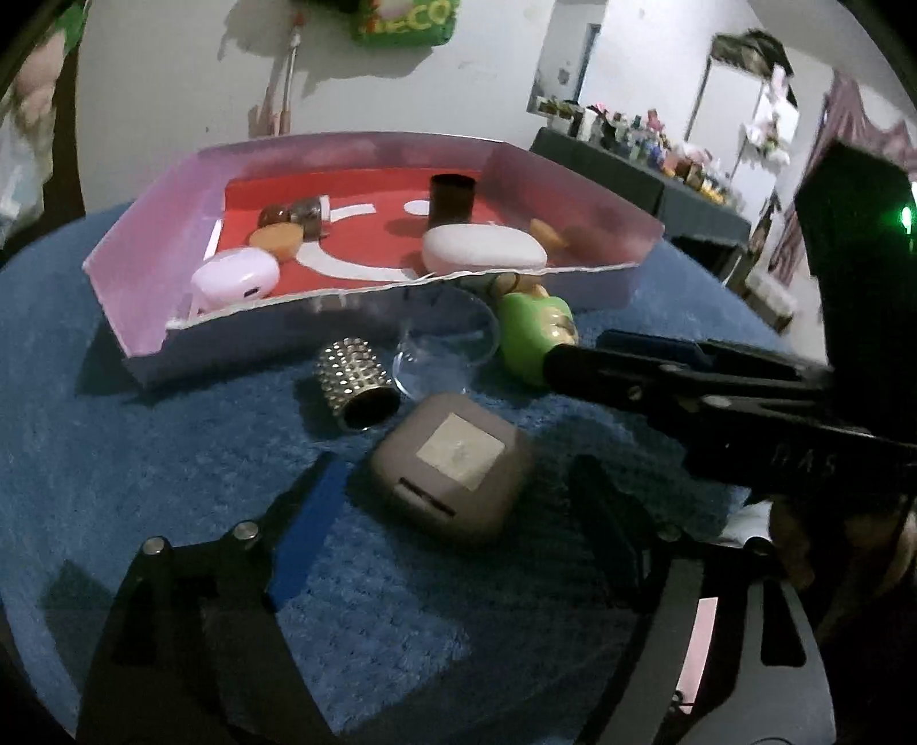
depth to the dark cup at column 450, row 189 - 24 cm
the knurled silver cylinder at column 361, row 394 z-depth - 12 cm
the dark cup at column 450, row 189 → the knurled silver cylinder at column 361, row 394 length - 19 cm
